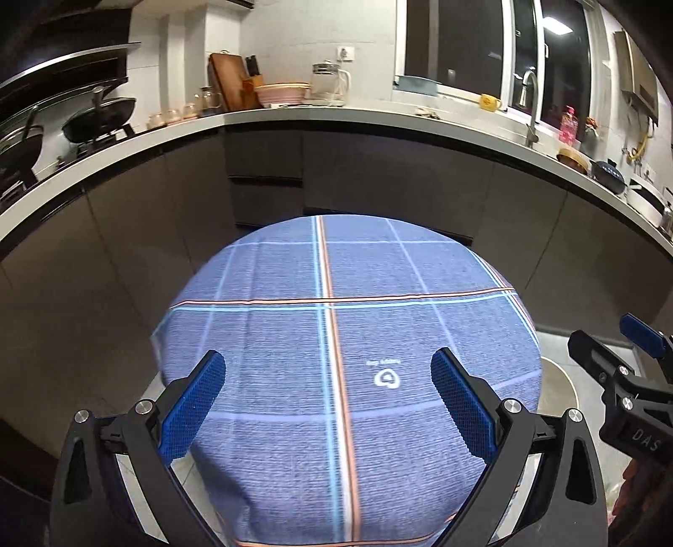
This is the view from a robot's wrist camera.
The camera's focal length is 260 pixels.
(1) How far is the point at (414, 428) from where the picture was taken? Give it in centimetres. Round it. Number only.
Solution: 22
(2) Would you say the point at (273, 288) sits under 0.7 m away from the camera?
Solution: yes
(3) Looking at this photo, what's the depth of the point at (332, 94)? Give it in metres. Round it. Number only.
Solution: 1.01
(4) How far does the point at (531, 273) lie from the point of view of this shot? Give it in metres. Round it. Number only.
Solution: 0.85
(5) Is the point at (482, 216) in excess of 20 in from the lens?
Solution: yes
